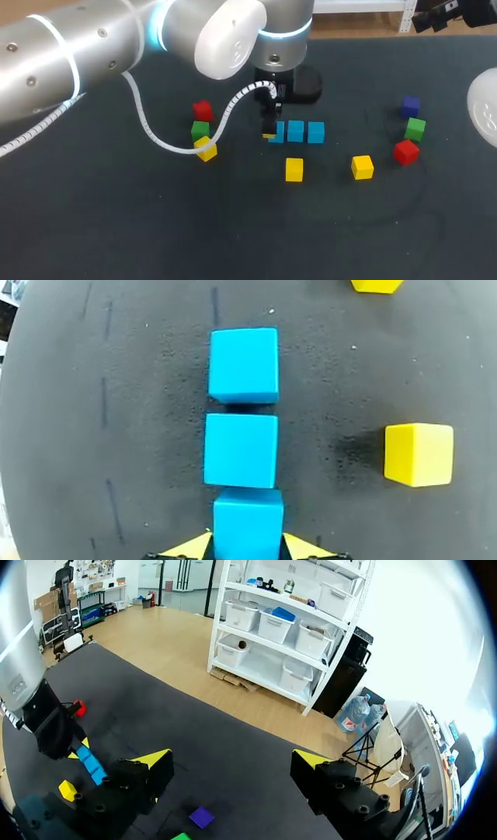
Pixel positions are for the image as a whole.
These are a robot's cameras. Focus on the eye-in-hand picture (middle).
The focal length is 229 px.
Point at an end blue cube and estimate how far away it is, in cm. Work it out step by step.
Position in the image: (246, 523)
Opposite edges: (213, 526), (282, 526)
Apparent size = 282 − 213 = 69 px
Actual size ≈ 3.0 cm
Distance from the camera = focal length × actual size ÷ apparent size = 229 × 3.0 ÷ 69 = 10.0 cm
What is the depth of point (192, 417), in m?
0.125
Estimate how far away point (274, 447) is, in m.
0.092
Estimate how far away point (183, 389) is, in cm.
12.5
